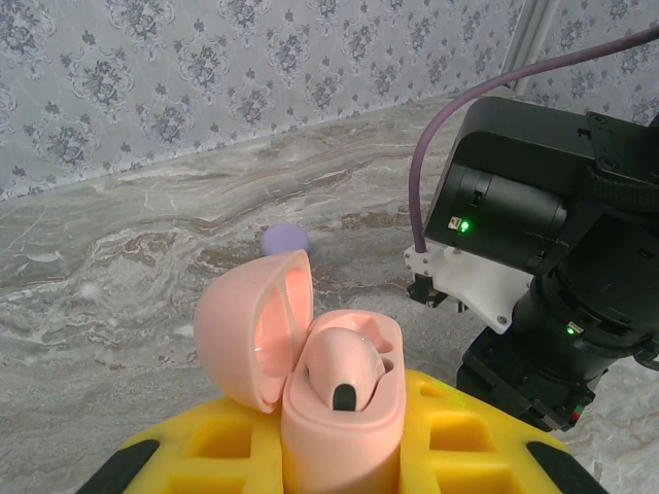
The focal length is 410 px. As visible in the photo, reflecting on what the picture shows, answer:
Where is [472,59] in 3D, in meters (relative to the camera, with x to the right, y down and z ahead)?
(0.252, -0.346, 0.736)

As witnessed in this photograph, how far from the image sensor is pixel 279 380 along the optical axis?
0.068 metres

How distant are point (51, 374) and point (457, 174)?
330 millimetres

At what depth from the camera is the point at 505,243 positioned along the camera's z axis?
178 millimetres

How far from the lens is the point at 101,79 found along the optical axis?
1.463 feet

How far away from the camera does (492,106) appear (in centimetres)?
17.5

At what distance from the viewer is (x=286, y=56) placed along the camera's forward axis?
54.4 cm

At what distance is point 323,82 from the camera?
60.2 cm

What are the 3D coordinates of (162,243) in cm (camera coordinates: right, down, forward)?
(-17.7, -0.4, 41.5)

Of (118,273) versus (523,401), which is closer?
(523,401)

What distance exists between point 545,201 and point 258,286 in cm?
14.3

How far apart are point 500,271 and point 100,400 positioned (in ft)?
0.987

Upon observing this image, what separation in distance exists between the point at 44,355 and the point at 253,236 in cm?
20.8

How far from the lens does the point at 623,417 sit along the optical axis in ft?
1.029

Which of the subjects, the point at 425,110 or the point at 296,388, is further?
the point at 425,110

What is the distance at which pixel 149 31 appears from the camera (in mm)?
442

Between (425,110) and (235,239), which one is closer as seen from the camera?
(235,239)

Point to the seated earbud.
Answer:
(348,362)
